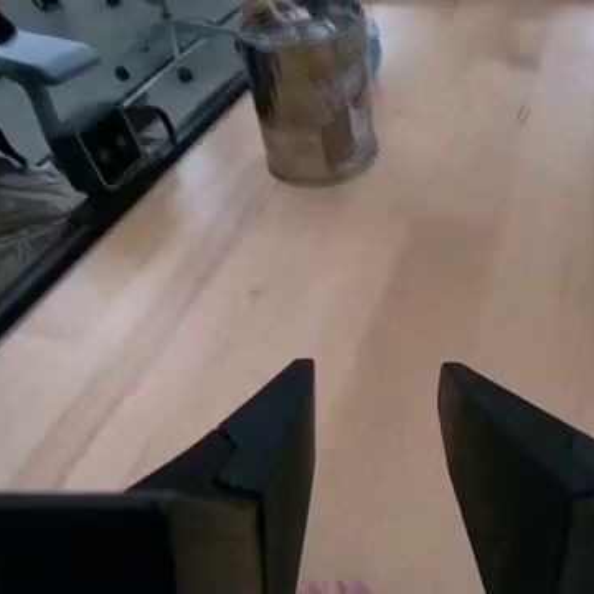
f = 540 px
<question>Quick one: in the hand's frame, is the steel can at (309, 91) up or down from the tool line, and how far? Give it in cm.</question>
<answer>Up: 6 cm.</answer>
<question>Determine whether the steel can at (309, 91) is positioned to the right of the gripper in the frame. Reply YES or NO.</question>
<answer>NO.</answer>
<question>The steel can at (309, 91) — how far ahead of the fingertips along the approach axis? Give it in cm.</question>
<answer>Around 22 cm.</answer>
